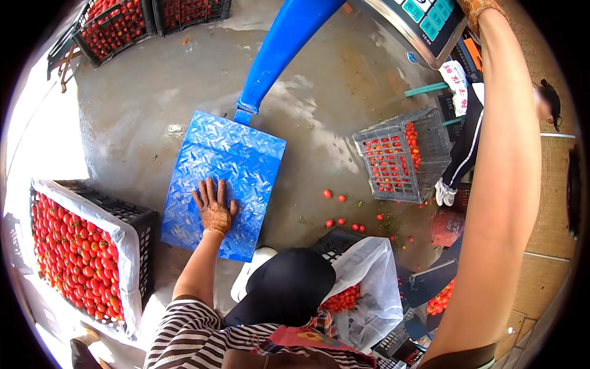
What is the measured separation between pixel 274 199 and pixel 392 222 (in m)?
0.676

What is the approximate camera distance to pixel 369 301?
0.737 m

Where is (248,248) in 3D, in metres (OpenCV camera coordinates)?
(-0.135, 0.171, 0.545)

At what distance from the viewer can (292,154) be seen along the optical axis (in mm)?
692

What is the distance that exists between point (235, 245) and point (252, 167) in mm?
236

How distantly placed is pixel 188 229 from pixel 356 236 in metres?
0.567

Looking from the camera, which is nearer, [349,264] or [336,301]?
[349,264]

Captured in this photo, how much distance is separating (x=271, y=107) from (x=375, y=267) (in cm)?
70.6

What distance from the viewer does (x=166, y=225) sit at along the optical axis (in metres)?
0.444

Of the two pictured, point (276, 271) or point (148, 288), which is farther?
point (148, 288)

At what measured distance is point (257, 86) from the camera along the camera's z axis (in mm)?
375

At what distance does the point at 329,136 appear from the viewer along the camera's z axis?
755 mm

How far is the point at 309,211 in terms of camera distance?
28.69 inches

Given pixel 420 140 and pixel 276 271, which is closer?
pixel 276 271

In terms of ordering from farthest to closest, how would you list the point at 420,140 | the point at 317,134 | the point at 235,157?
the point at 420,140 → the point at 317,134 → the point at 235,157

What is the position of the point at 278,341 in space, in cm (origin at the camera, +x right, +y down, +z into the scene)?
(-2.0, 20.2, 19.5)

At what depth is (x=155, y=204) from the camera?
507mm

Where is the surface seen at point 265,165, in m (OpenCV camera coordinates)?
(-0.080, -0.078, 0.548)

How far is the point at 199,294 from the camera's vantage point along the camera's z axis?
28.3 centimetres

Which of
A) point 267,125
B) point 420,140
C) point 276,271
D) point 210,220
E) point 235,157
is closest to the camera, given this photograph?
point 276,271

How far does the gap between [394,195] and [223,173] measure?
0.682 m

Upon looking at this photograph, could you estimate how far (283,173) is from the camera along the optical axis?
0.683 metres

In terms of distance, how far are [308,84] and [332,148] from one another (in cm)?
29.0
